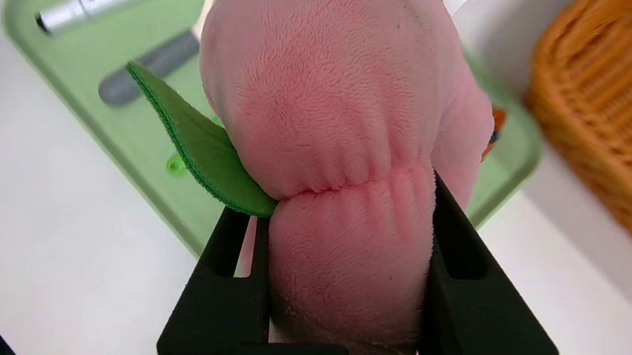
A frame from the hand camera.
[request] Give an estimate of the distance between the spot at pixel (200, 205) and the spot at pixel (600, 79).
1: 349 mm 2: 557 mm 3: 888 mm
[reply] 1
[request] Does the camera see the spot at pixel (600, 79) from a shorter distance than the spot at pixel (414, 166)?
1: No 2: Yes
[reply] 1
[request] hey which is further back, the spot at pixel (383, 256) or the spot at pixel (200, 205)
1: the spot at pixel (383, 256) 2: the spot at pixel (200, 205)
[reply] 2
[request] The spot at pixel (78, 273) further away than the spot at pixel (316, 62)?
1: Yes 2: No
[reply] 1
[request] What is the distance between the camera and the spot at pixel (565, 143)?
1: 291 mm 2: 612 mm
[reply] 1
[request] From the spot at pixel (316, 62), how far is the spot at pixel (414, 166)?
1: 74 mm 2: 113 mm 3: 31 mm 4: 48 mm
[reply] 3
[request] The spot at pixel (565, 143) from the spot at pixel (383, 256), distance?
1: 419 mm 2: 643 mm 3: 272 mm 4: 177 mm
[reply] 3
